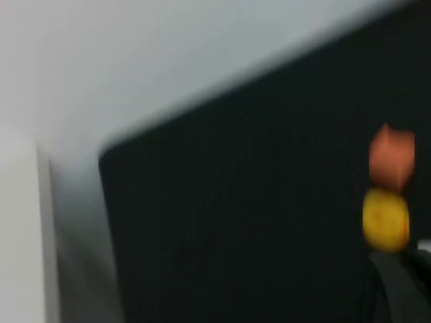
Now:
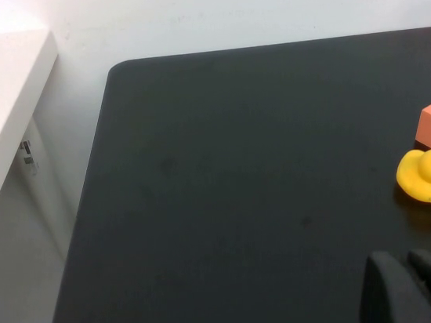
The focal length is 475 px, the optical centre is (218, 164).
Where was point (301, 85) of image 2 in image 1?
[265, 136]
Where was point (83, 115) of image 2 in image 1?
[85, 196]
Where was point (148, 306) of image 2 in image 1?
out of view
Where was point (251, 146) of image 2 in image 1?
[242, 219]
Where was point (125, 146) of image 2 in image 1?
[141, 246]
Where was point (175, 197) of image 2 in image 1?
[197, 290]
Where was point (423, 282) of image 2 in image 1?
on the gripper
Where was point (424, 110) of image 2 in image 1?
[371, 155]
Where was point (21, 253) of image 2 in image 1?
[68, 310]
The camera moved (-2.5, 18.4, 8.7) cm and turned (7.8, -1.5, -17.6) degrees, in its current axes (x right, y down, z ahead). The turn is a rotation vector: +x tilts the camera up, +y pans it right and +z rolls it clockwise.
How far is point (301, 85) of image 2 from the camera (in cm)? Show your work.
In image 1: (265, 136)
Lens distortion: small
With the camera's turn undone = (265, 136) rotated by (-7.8, 1.5, 17.6) degrees = (274, 217)
Disparity in y = 217 - 85 = 132 px
Pixels from centre = 217 - 164 = 53 px
Depth = (focal length · move down - pixels from centre · move ahead) / disparity = (475 · 18.4 - 53 · 8.7) / 132 = (8740 - 461.1) / 132 = 8278.9 / 132 = 62.7 cm
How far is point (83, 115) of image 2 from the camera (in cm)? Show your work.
In image 1: (85, 196)
Lens distortion: small
With the camera's turn undone = (85, 196) rotated by (-7.8, 1.5, 17.6) degrees = (83, 220)
Disparity in y = 220 - 115 = 105 px
Pixels from centre = 220 - 164 = 56 px
Depth = (focal length · move down - pixels from centre · move ahead) / disparity = (475 · 18.4 - 56 · 8.7) / 105 = (8740 - 487.2) / 105 = 8252.8 / 105 = 78.6 cm
